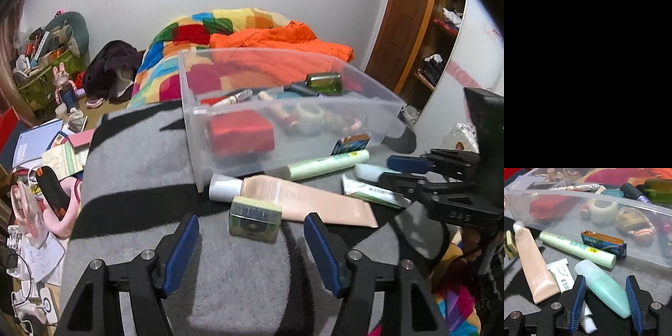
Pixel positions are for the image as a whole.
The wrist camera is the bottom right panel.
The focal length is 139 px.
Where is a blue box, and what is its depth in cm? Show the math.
Position in the image: (604, 246)
Opposite edges: (582, 232), (626, 252)
Size in pixels = √((626 − 582)² + (252 − 232)²) = 48 px
Physical size ≈ 5.3 cm
Depth = focal length × physical size ÷ size in pixels = 139 × 5.3 ÷ 48 = 15.3 cm
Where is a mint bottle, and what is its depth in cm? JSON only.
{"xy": [605, 289], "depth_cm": 11.7}
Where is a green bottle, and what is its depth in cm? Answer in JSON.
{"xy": [662, 191], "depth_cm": 18.9}
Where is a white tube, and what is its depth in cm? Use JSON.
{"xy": [562, 274], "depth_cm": 13.4}
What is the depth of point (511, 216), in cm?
23.4
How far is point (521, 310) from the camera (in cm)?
11.7
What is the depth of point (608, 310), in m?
0.12
